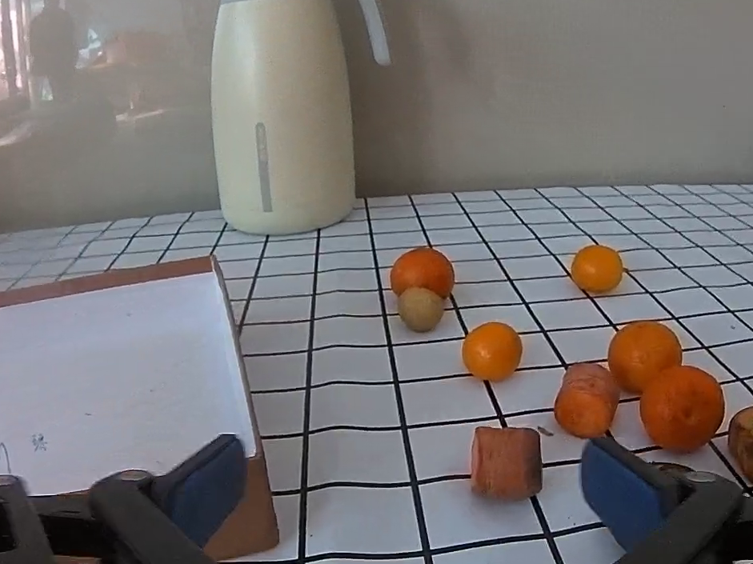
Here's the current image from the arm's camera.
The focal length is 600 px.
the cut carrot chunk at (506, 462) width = 0.03 meters
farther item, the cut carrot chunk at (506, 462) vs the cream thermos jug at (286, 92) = The cream thermos jug
